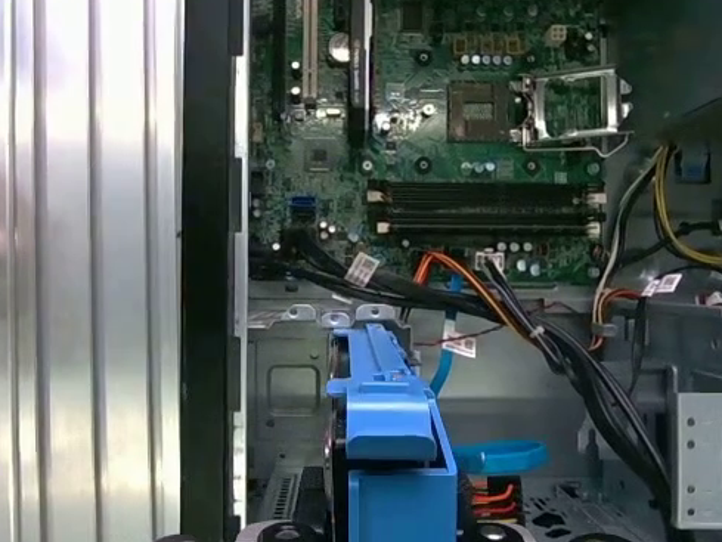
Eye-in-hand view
> How far off is the blue carrier seen at 397,492 from whoever took this picture (cm)?
11.1 centimeters
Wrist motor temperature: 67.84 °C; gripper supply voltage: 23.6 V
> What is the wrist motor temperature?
67.84 °C
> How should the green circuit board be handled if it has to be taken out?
Hold it by its edges and ground yourself first to avoid static damage.
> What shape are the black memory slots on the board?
Long, thin and straight
> Tell me: the spot at pixel 439,96 or the spot at pixel 191,157, which is nearer the camera?
The spot at pixel 191,157
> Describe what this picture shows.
It shows the inside of an open desktop computer, with a green circuit board, bundles of cables and a blue plastic holder, next to a ridged silvery surface.
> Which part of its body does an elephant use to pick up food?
An elephant uses its trunk to pick up food.
